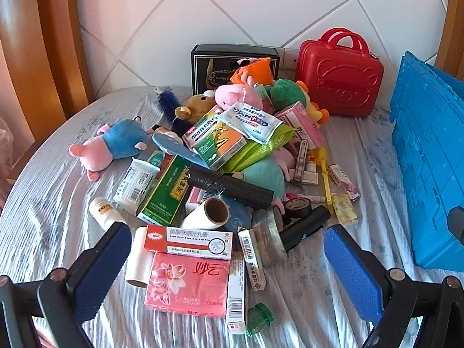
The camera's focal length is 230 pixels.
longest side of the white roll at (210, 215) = 0.062 metres.
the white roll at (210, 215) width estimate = 0.040 metres.
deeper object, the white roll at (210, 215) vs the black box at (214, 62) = The black box.
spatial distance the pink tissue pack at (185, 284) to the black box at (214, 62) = 0.599 metres.
